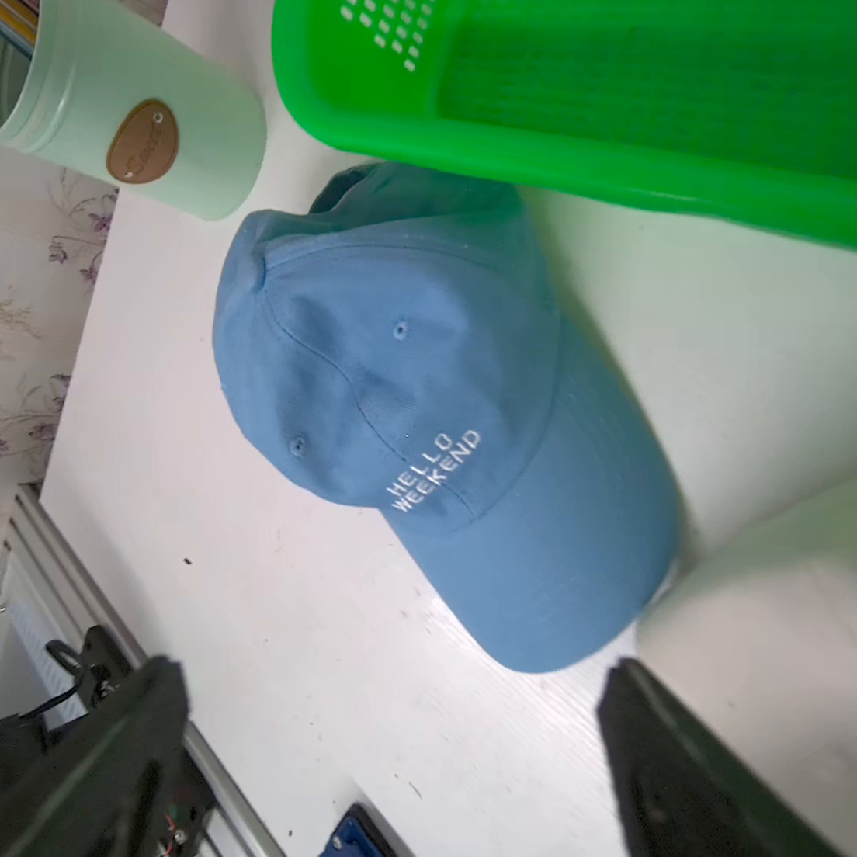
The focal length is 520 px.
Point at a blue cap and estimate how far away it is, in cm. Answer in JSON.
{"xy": [405, 376], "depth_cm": 21.5}
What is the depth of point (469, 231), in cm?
21.9
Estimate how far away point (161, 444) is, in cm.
45.9
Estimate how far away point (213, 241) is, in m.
0.431
